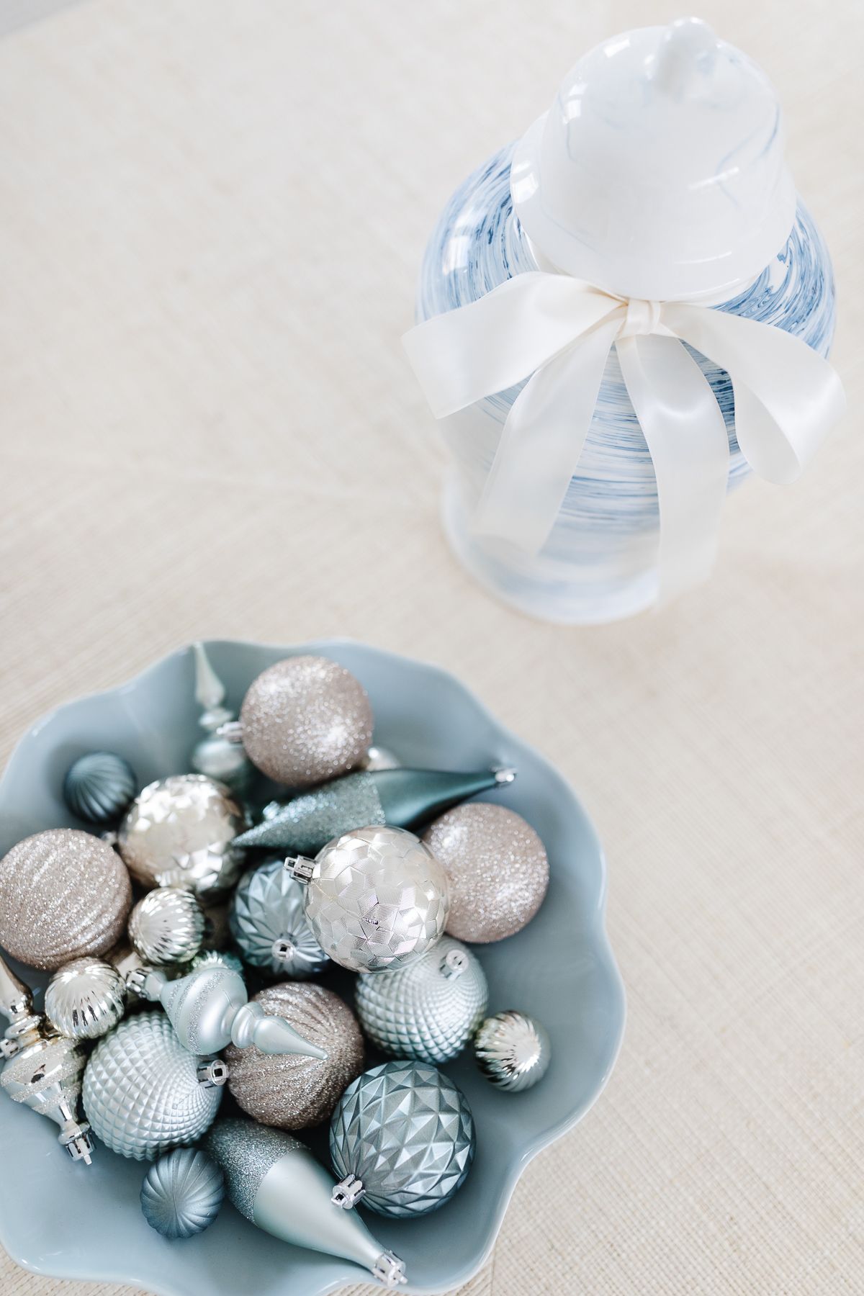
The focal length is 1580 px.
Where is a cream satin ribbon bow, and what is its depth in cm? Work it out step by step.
Location: (656, 388)
Opposite edges: (411, 364), (823, 434)
Apparent span = sqrt((823 - 411)^2 + (434 - 364)^2) = 418 px
True span: about 17.9 cm
Depth = focal length * true span / apparent span = 1580 * 17.9 / 418 = 67.7 cm
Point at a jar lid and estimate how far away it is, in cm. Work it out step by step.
Location: (658, 166)
Opposite edges: (541, 257), (770, 83)
Apparent span = sqrt((770 - 541)^2 + (257 - 83)^2) = 288 px
True span: about 11.2 cm
Depth = focal length * true span / apparent span = 1580 * 11.2 / 288 = 61.4 cm
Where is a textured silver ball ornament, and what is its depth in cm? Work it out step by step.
Location: (374, 898)
Opposite edges: (288, 861), (443, 928)
Apparent span = sqrt((443 - 288)^2 + (928 - 861)^2) = 169 px
True span: about 7.0 cm
Depth = focal length * true span / apparent span = 1580 * 7.0 / 169 = 65.4 cm
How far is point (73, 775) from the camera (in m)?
0.749
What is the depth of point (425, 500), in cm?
92.3
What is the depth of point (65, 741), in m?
0.761
